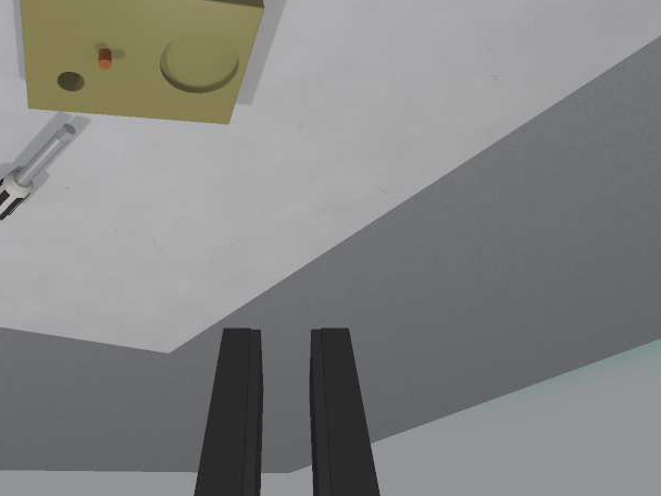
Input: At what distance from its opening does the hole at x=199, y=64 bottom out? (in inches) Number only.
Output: 0.2
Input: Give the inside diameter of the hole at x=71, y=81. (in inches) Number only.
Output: 0.6
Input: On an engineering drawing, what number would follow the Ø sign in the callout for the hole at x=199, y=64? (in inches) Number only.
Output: 1.9
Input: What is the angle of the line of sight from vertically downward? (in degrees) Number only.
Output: 61
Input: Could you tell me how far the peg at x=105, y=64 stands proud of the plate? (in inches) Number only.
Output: 0.4
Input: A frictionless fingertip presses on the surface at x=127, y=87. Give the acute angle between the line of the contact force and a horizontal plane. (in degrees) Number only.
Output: 90
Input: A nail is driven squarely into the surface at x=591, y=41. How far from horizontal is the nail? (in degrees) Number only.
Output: 90
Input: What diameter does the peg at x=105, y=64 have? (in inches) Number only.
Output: 0.3
